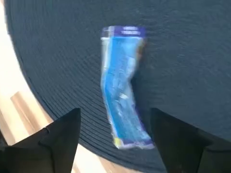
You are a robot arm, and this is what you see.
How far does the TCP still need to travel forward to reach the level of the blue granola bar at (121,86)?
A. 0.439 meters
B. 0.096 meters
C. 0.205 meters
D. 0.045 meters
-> D
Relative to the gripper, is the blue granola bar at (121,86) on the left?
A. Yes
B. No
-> B
